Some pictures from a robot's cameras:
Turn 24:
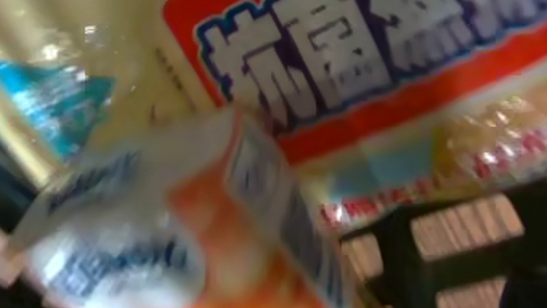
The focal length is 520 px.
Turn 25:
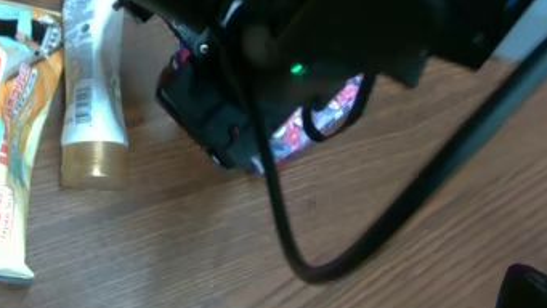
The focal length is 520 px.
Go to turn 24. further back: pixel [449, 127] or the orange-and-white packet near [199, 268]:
pixel [449, 127]
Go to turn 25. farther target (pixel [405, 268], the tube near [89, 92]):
pixel [405, 268]
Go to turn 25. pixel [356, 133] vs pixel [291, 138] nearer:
pixel [291, 138]
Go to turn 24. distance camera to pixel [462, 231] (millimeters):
145
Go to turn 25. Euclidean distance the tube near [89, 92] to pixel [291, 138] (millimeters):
151
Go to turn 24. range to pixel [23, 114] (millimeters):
115
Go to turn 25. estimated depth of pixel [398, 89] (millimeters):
521
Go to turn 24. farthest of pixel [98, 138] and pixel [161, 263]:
pixel [98, 138]
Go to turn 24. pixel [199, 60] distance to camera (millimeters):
101
